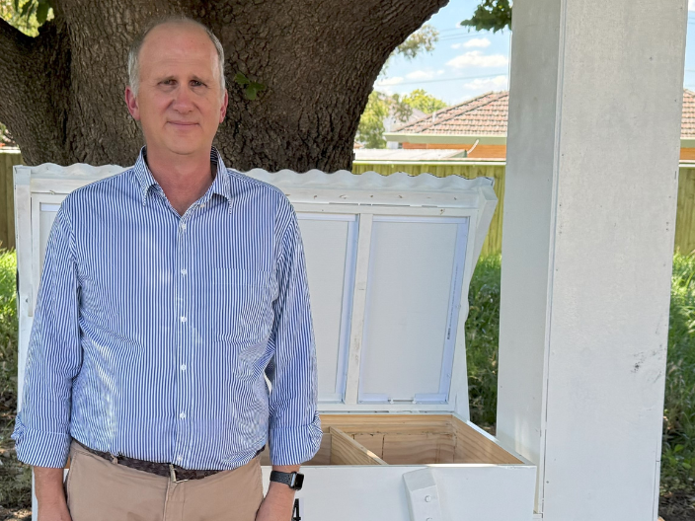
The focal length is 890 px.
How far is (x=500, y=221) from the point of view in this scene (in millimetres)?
12802

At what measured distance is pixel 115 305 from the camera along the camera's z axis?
178 cm

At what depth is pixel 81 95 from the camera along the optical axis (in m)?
3.81

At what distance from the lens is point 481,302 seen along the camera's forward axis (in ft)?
24.1

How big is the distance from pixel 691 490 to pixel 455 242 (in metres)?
2.36

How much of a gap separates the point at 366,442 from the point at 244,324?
1.52 metres

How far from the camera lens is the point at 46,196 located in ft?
9.05

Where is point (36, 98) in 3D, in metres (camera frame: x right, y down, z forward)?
(-1.45, -0.75, 4.07)

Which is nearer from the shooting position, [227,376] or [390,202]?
[227,376]

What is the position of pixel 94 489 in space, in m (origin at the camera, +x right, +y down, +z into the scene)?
(-0.52, 0.47, 1.80)

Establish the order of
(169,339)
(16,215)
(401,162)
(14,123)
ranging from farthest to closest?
(401,162)
(14,123)
(16,215)
(169,339)

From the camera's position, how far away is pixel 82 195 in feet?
5.98

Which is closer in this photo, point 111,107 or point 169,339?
point 169,339

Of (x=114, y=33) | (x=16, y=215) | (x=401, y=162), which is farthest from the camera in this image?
(x=401, y=162)

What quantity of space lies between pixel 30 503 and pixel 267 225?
2880mm

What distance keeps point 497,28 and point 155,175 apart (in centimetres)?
382

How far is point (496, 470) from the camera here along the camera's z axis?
8.75 feet

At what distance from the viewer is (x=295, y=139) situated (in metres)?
3.89

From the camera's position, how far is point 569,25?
2570mm

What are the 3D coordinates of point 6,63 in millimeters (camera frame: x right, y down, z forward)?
(-1556, -899, 3991)

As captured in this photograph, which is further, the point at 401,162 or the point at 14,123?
the point at 401,162

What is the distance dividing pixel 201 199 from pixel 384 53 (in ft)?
7.94

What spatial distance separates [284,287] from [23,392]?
64 centimetres
